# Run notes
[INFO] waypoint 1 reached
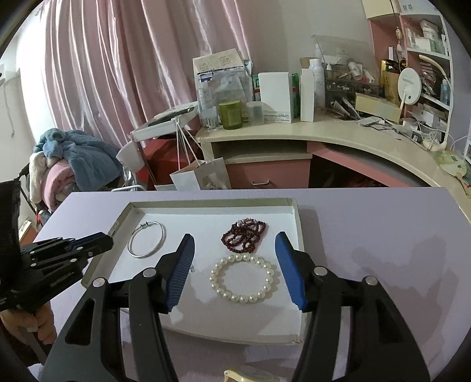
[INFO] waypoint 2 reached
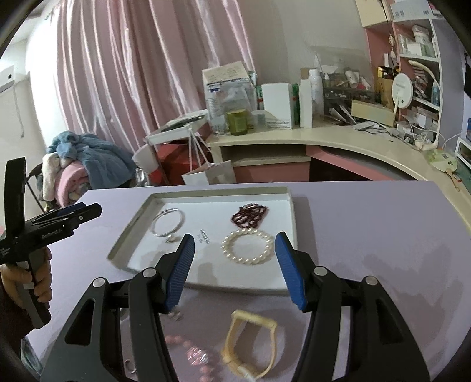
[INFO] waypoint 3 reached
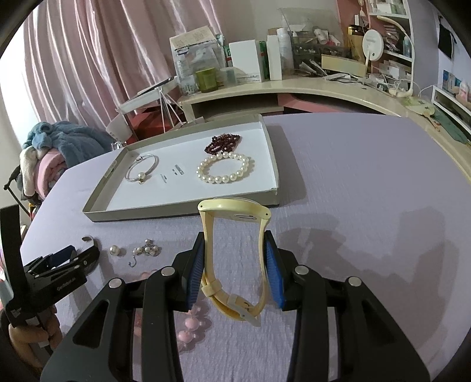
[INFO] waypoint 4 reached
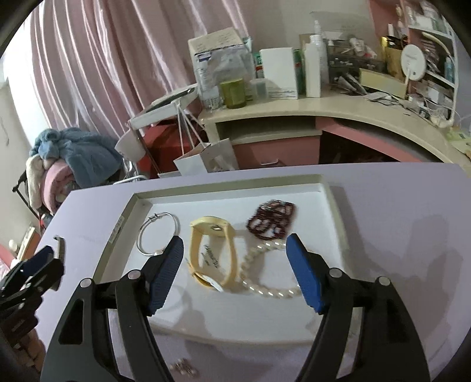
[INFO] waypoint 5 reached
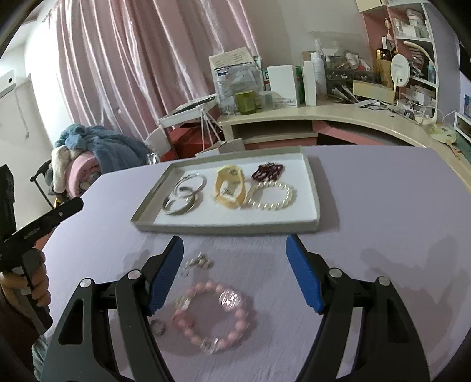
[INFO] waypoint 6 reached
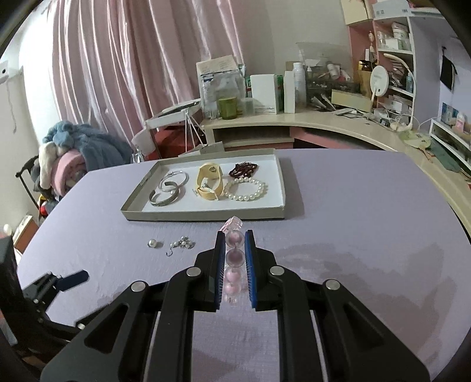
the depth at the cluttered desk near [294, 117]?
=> approx. 69.2cm
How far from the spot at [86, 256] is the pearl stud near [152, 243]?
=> approx. 16.6cm
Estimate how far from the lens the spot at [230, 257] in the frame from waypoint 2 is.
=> approx. 24.2cm
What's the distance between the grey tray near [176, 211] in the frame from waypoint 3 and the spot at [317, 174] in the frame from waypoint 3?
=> approx. 17.3cm
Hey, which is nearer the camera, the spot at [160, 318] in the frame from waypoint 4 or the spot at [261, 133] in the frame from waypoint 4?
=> the spot at [160, 318] in the frame from waypoint 4
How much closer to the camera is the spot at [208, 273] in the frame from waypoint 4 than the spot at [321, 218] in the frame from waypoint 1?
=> 6.1cm
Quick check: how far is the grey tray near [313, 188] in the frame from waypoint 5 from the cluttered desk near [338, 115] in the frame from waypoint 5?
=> approx. 48.1cm
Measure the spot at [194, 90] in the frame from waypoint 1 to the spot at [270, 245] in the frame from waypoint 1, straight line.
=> approx. 87.8cm
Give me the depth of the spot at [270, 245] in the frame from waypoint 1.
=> approx. 22.2cm
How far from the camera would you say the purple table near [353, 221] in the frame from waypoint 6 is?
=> approx. 23.2cm
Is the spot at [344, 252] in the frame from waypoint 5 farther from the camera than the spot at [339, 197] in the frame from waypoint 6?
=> no
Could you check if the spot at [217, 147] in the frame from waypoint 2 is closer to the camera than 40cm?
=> no
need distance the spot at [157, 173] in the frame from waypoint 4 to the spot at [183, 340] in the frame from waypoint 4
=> approx. 65.6cm
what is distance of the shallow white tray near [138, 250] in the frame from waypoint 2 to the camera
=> approx. 28.1cm
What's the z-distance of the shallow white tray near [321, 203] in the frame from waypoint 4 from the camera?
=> approx. 20.8cm
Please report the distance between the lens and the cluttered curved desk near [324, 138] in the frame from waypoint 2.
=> approx. 56.5cm
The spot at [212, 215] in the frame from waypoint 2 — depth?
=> approx. 32.4cm
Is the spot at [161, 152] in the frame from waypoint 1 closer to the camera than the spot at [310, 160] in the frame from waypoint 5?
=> no
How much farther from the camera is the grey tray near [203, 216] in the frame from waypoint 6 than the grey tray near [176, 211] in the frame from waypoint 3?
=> 7.4cm
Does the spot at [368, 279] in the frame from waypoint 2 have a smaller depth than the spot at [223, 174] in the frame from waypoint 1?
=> yes
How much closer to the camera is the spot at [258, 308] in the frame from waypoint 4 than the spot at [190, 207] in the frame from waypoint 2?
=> 21.2cm
